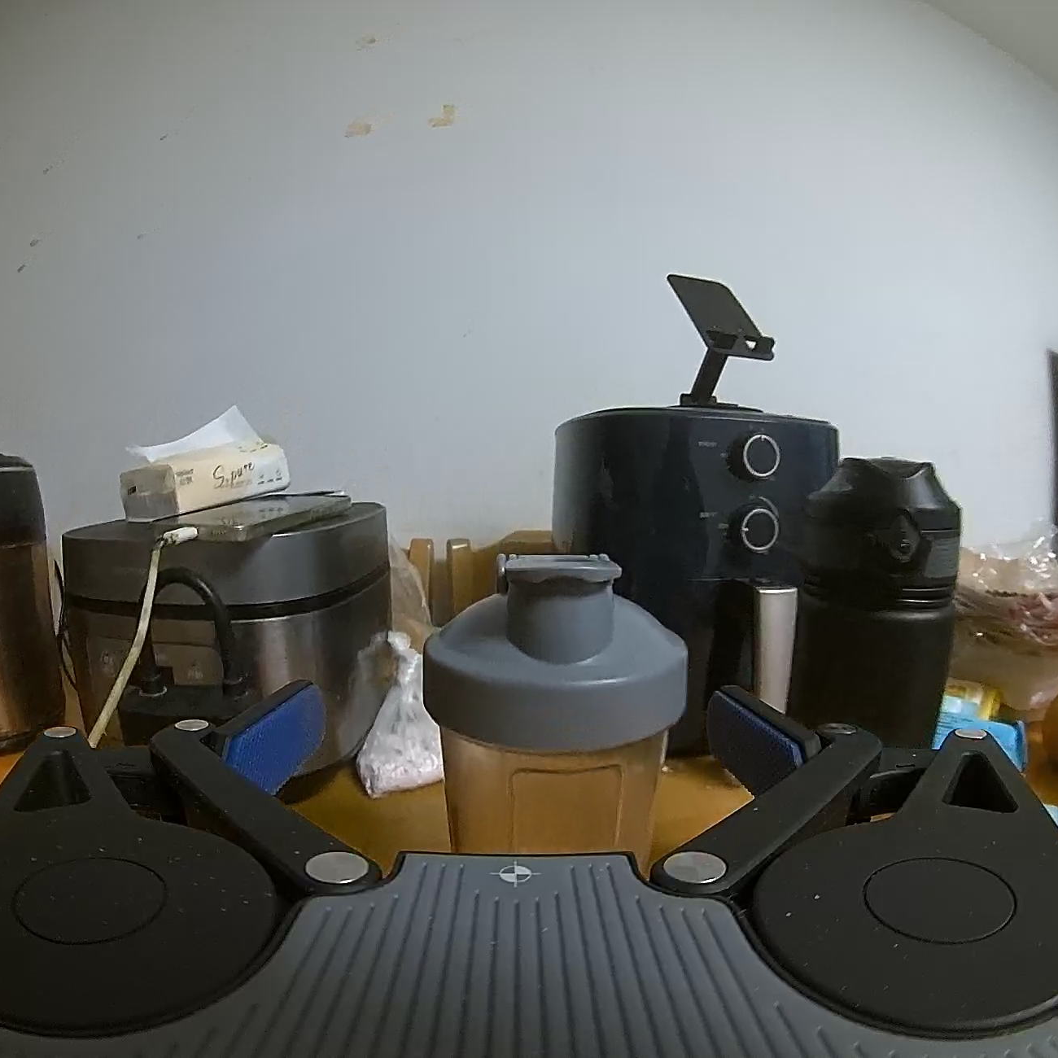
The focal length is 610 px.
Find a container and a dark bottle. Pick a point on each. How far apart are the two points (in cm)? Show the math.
Container: at (552, 688), depth: about 17.5 cm
Dark bottle: at (882, 534), depth: about 19.2 cm
Offset in the image plane: about 13.2 cm
Depth offset = 19.2 - 17.5 = 1.7 cm
Total distance = sqrt(offset in the image plane^2 + depth offset^2) = sqrt(13.2^2 + 1.7^2) = 13.3 cm
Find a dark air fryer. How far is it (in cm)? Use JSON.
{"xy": [692, 494], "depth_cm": 45.0}
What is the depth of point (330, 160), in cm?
79.7
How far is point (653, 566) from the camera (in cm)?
46.4
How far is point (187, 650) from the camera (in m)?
0.34
